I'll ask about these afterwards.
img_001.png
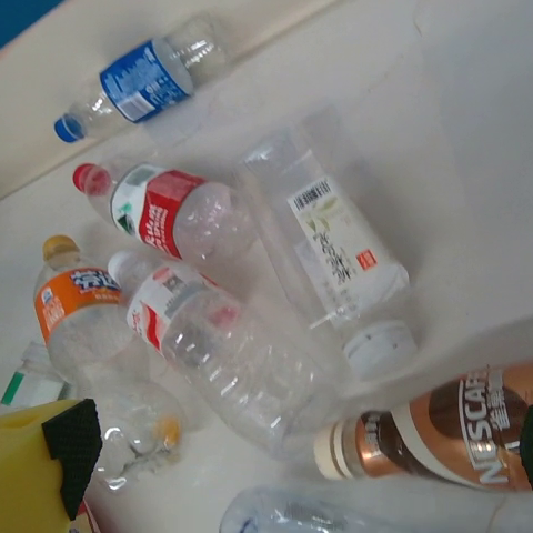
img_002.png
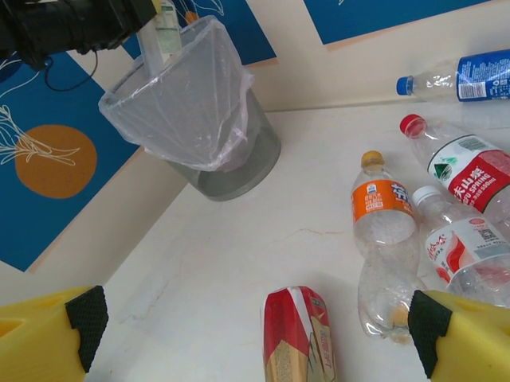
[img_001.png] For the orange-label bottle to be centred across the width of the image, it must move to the right.
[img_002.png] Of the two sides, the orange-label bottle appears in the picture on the right.
